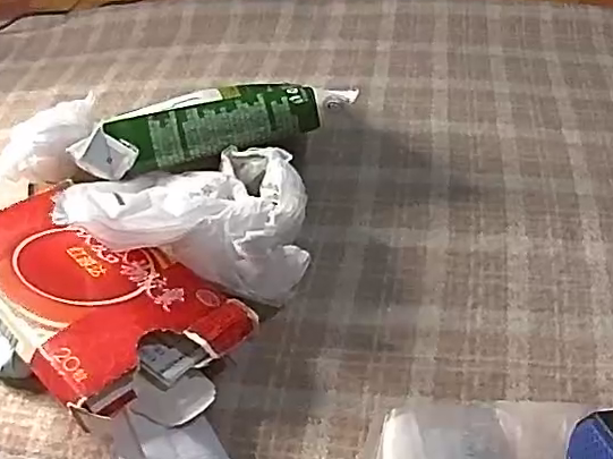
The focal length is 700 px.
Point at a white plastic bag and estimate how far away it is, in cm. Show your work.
Location: (232, 223)
Endpoints: (88, 233), (302, 224)
Span in the image = √((302 − 88)² + (233 − 224)²) = 214 px
Real span ≈ 9.1 cm
Distance from the camera = focal length × real span / span in the image = 700 × 9.1 / 214 = 29.8 cm
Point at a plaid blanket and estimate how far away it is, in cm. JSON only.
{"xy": [560, 203], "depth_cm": 34.7}
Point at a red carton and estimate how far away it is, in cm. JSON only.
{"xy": [81, 305], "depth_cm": 28.2}
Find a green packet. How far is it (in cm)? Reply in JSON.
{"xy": [194, 126], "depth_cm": 33.3}
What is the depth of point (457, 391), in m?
0.27
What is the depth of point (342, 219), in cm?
35.6
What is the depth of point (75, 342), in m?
0.27
